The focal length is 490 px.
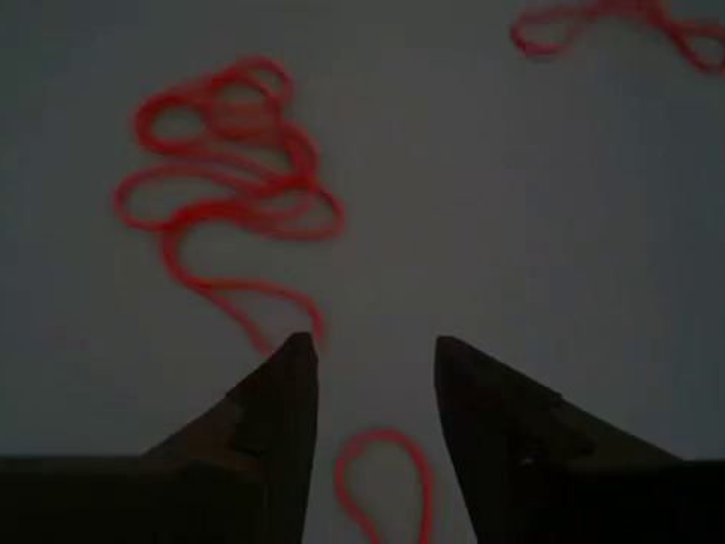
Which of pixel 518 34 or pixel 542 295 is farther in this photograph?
pixel 518 34

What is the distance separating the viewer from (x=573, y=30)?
278 mm

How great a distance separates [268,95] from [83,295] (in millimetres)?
120

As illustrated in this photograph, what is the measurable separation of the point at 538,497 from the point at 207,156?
0.634ft

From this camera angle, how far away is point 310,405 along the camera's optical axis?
0.088 m

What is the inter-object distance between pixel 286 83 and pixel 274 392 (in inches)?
7.54

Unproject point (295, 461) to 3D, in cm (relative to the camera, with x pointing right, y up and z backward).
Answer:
(-1.1, -3.0, -7.6)

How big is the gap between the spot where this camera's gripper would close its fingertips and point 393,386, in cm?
9.8

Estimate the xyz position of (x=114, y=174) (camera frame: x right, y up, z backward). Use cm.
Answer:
(-10.8, 4.2, -20.6)

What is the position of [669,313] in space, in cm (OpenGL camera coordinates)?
(14.5, -2.0, -23.8)

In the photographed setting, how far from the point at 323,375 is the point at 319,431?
22 mm

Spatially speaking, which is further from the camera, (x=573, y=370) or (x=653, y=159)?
(x=653, y=159)

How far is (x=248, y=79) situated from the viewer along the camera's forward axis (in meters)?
0.228

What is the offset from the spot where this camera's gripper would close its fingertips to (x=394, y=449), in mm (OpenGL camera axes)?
(9, -51, -86)

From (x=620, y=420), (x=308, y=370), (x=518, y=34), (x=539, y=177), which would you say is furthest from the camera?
(x=518, y=34)

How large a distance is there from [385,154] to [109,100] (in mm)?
129

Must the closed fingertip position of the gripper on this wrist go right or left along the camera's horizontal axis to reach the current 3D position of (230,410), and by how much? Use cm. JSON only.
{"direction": "left", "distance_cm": 2.3}

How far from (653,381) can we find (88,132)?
0.276 m

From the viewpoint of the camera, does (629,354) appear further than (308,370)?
Yes

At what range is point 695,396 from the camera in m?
0.228

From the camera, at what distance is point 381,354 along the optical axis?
206 mm

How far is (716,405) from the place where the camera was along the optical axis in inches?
9.00

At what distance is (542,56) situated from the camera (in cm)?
26.9

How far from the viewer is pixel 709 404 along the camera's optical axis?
22.8 centimetres

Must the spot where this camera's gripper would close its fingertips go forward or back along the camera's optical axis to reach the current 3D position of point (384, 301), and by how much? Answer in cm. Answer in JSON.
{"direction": "forward", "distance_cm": 10.3}

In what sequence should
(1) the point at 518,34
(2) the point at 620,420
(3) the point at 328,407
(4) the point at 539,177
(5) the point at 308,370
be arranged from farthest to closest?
(1) the point at 518,34 > (4) the point at 539,177 > (2) the point at 620,420 > (3) the point at 328,407 > (5) the point at 308,370

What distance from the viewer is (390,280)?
216mm
